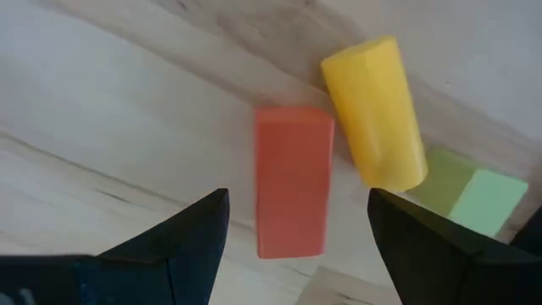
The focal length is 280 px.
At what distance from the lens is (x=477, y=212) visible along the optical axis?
0.410ft

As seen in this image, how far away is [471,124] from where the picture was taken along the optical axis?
0.459 ft

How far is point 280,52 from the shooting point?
119 mm

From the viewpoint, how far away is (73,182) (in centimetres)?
12.8

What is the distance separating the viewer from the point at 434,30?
12.2 cm

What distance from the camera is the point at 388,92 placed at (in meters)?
0.104

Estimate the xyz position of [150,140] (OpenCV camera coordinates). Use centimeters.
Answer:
(-5.7, -0.7, 12.5)

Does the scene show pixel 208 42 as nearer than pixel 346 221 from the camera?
Yes

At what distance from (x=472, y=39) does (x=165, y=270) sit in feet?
0.506

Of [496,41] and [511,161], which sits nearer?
[496,41]

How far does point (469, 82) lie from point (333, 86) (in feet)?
0.245

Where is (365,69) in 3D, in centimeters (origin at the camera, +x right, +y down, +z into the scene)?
(3.4, -3.2, 10.1)

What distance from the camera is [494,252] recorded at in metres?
0.059

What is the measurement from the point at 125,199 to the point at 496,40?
0.628 feet

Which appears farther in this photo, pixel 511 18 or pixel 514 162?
pixel 514 162

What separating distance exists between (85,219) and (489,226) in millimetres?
195

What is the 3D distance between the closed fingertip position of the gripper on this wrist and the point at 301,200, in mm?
2

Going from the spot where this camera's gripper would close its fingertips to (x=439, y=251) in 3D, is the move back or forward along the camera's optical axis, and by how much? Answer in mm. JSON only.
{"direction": "back", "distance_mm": 43}

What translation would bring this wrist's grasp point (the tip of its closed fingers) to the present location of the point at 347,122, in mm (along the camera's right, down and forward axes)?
(20, -32, 5)

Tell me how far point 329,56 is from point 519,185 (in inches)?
4.05

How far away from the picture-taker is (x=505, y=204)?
4.90 inches

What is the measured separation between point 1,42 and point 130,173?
0.226 ft

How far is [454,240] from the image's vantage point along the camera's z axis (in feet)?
0.210

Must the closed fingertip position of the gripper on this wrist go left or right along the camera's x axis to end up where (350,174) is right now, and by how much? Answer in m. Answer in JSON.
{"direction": "right", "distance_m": 0.029}

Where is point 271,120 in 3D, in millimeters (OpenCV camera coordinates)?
(-1, -13, 100)
